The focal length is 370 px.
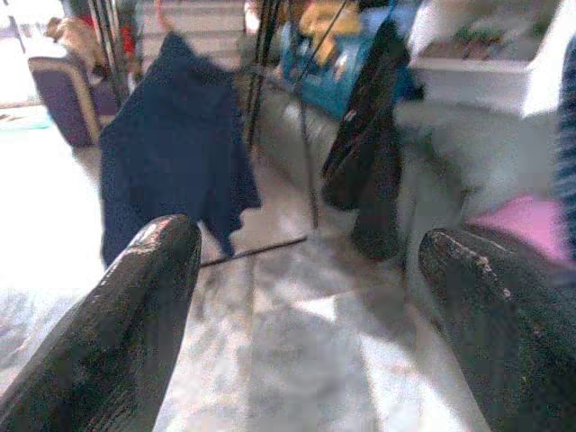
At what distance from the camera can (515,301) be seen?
6.4cm

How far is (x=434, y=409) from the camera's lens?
32.55 inches

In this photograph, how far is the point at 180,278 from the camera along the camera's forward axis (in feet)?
0.27

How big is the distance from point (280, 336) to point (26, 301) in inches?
29.64

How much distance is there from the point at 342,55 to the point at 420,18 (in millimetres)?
228

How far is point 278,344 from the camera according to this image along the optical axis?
3.143 feet

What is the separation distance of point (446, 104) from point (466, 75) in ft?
0.27

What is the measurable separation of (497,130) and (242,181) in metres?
0.58

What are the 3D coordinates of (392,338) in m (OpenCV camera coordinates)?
(0.272, 0.331, 0.977)

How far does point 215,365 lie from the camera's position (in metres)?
0.90

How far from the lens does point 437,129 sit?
84.6 cm

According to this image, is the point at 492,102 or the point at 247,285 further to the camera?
the point at 247,285

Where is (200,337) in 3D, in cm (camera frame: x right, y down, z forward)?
(-24.4, 32.5, 97.3)

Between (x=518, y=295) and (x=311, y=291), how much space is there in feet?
3.53

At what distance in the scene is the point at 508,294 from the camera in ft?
0.22

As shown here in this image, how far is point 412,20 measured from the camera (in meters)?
0.99

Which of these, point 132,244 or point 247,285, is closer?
point 132,244

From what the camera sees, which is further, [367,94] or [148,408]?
[367,94]

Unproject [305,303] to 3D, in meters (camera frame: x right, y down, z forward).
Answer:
(0.041, 0.260, 1.073)

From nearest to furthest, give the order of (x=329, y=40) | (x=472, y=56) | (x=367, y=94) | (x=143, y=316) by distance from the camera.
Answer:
(x=143, y=316) < (x=367, y=94) < (x=472, y=56) < (x=329, y=40)

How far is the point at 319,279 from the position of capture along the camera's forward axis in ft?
3.80

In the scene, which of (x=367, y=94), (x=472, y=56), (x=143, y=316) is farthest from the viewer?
(x=472, y=56)

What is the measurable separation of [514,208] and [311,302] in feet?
1.91
